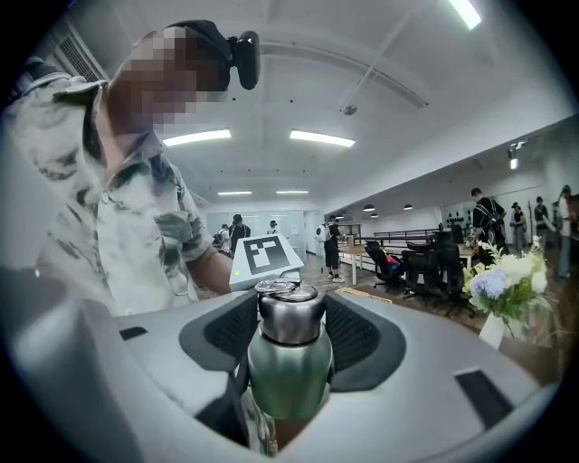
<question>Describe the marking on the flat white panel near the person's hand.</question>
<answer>A black-and-white square fiducial-style marker</answer>
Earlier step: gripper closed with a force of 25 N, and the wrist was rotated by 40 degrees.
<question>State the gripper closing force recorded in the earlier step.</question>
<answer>The gripper closed with a force of 25 N.</answer>
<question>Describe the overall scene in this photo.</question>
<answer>A person wearing a headset on their forehead stands close to the camera in a large, bright indoor room. A metallic-topped container sits between the gripper's dark pads, with flowers off to the right. Several other people, desks and dark chairs are visible in the background under long ceiling lights.</answer>
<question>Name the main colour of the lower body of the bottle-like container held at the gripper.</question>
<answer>The lower body of the container is green.</answer>
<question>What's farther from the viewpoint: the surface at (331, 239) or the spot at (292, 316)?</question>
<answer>The surface at (331, 239).</answer>
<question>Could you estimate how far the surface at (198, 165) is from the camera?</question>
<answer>3.90 meters.</answer>
